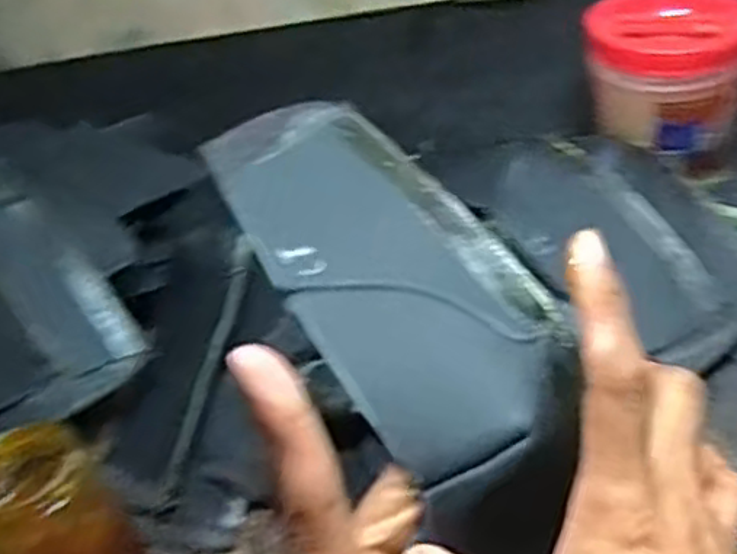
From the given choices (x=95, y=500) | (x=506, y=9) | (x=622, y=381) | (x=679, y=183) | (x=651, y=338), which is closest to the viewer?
(x=622, y=381)

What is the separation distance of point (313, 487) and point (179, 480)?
321mm

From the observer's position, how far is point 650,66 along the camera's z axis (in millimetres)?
599

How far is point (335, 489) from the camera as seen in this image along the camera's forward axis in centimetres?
25.9

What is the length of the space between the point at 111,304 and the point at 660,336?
0.354 metres

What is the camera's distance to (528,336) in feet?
1.014

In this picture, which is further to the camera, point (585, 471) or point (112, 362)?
point (112, 362)

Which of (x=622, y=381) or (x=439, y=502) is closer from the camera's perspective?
(x=622, y=381)

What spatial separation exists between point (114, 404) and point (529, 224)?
0.960 feet

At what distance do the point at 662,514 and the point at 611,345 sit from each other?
50mm

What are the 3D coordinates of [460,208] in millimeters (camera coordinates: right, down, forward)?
(37, -27, 345)

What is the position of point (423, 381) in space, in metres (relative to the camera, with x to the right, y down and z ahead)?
(0.019, 0.035, 0.296)

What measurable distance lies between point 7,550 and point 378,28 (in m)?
0.440

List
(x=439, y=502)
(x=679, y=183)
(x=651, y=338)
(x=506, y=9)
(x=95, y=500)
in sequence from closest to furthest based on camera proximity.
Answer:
(x=439, y=502), (x=95, y=500), (x=651, y=338), (x=679, y=183), (x=506, y=9)

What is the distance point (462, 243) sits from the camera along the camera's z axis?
13.12 inches

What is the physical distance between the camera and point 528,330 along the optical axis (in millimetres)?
310

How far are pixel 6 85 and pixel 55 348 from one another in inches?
9.23

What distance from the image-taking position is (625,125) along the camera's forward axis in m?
0.625

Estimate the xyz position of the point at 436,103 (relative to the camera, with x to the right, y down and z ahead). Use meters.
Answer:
(0.058, -0.146, 0.722)

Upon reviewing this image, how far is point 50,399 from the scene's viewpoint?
0.551m

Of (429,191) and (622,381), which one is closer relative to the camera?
(622,381)

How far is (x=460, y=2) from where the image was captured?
26.56 inches

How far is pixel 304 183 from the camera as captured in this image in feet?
1.145
